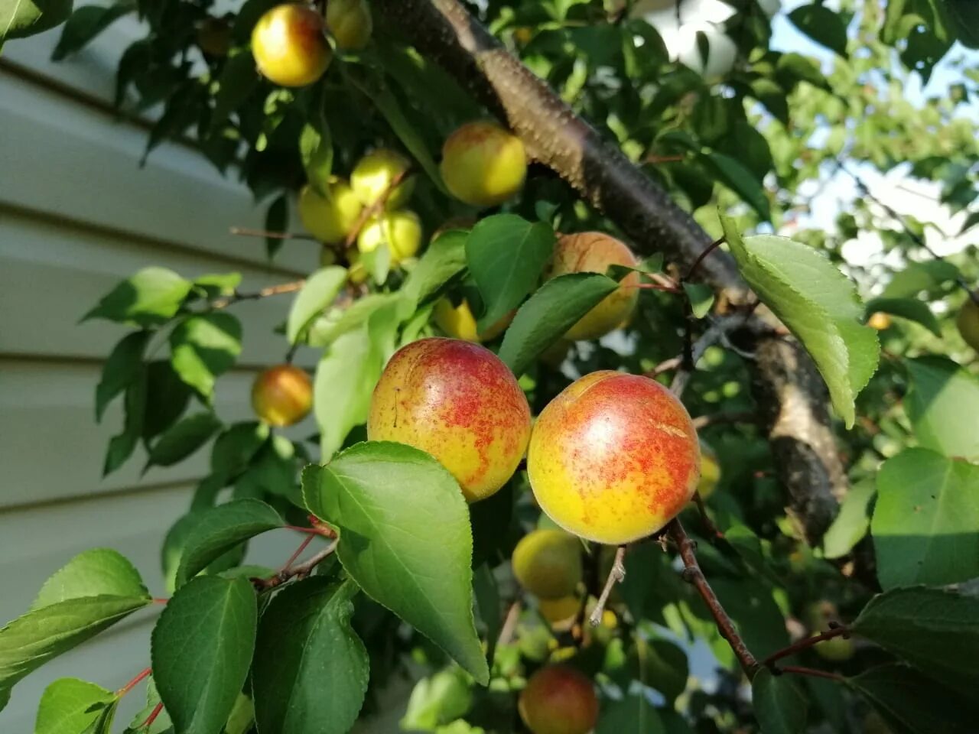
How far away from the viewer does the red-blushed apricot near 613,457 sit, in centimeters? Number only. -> 25.4
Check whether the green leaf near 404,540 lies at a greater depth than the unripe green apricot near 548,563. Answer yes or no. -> No
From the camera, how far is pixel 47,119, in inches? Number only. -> 21.6
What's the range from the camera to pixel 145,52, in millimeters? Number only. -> 548
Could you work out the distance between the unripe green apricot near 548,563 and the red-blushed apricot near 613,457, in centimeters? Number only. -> 23.5
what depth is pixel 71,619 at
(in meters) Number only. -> 0.251
